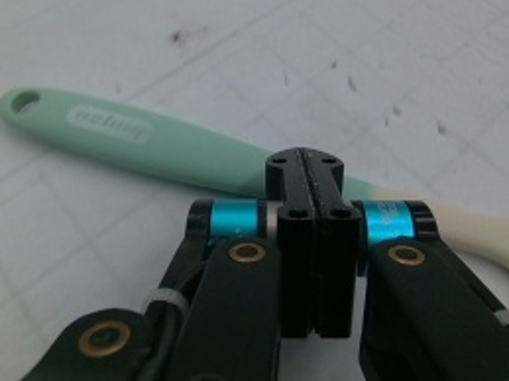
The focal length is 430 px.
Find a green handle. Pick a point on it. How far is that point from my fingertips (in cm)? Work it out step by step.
Where the fingertips would meet: pixel (296, 193), depth ≈ 11.4 cm
Green handle: pixel (136, 140), depth ≈ 11.6 cm
Ahead = object depth - fingertip depth = 11.6 - 11.4 = 0.2 cm
Right of the fingertips ≈ -4.3 cm
Down from the fingertips ≈ -1.4 cm
Straight-line distance = √(ahead² + right² + down²) = √(0.2² + (-4.3)² + (-1.4)²) = 4.5 cm
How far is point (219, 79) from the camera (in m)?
0.13
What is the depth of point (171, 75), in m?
0.13
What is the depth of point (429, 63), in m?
0.14
